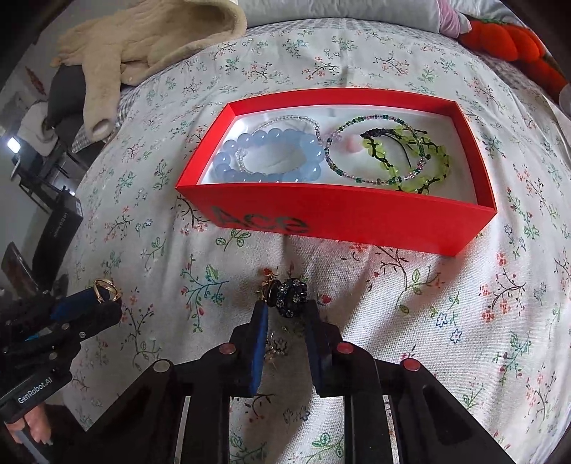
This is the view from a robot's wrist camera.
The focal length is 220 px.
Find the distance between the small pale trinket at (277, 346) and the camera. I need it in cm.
Looks like 12.8 centimetres.
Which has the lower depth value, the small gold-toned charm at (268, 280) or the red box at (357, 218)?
Looks like the red box.
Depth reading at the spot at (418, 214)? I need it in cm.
It's about 8.7 centimetres away.
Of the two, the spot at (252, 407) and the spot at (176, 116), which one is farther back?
The spot at (176, 116).
